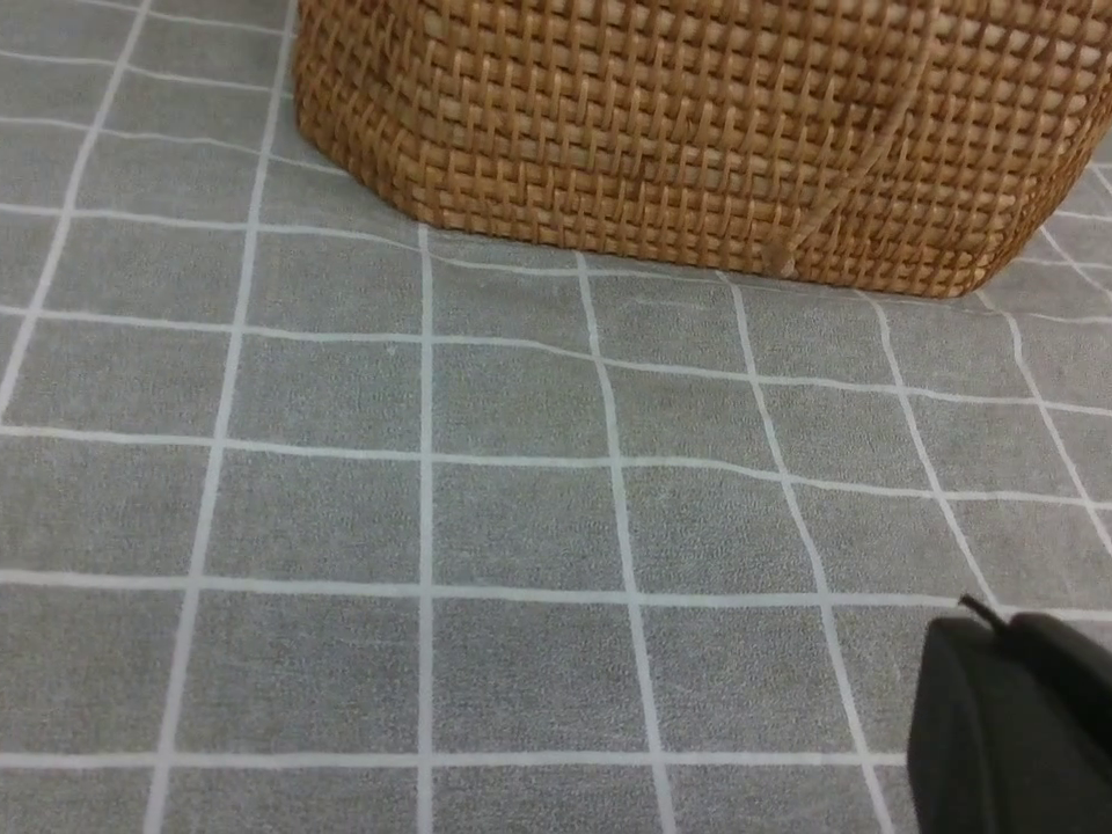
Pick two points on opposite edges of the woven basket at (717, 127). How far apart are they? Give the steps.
True size ≈ 24.5 cm
Edge pixels: (317, 149), (1095, 149)
Size in the image = 1095 − 317 = 778 px
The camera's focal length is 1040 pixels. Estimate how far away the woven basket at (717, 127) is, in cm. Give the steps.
Depth = focal length × true size / size in the image = 1040 × 24.5 / 778 = 32.8 cm
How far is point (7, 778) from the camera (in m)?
0.184
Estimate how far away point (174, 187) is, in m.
0.312
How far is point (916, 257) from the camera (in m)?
0.351
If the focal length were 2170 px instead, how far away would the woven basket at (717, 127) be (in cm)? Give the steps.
Depth = focal length × true size / size in the image = 2170 × 24.5 / 778 = 68.3 cm
